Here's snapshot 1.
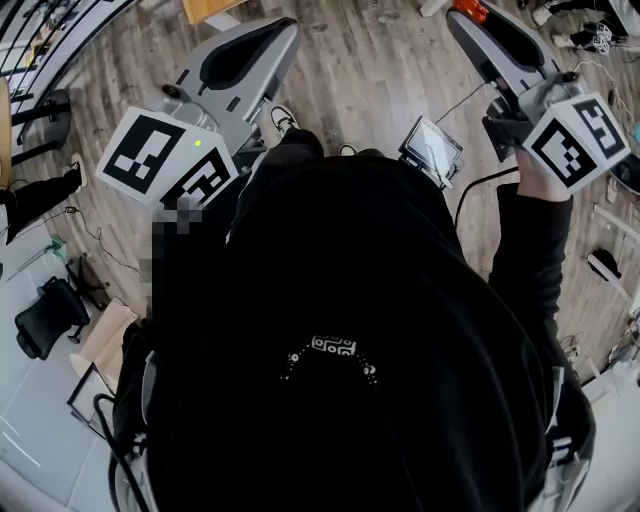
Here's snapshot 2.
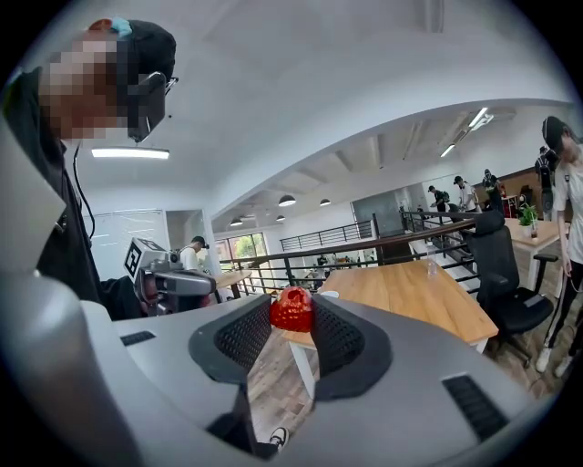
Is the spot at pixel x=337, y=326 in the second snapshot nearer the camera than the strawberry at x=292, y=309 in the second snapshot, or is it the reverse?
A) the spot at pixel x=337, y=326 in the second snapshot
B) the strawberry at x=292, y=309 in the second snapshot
A
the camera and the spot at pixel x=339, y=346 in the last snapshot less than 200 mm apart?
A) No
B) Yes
B
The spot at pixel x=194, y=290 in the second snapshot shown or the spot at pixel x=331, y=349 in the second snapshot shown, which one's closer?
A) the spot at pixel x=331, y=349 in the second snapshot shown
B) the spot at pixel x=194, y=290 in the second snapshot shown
A
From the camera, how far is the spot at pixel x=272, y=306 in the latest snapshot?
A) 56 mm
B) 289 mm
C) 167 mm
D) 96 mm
D
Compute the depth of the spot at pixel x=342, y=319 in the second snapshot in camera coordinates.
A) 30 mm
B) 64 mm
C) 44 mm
B
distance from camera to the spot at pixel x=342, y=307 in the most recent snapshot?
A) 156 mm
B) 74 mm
B
